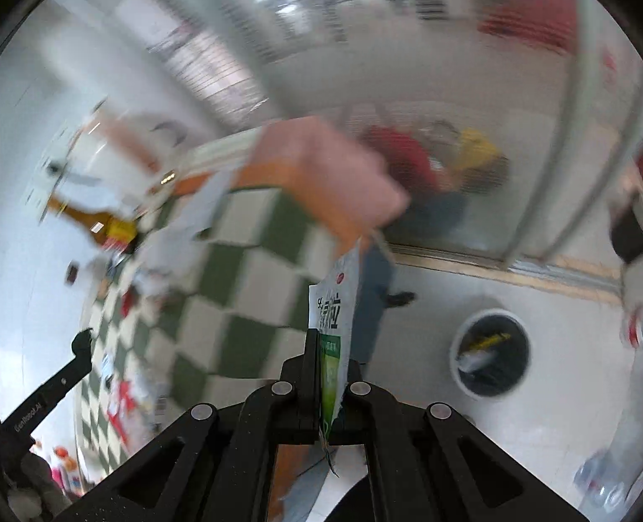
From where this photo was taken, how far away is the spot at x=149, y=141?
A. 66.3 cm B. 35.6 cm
B
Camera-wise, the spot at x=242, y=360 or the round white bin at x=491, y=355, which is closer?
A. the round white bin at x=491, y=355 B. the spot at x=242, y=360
B
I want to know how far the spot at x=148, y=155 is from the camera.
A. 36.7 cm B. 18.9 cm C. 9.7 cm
A
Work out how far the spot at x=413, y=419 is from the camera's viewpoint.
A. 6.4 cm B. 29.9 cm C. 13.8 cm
A
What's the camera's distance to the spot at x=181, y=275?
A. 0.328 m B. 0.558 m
A
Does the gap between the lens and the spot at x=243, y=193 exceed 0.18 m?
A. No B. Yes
B
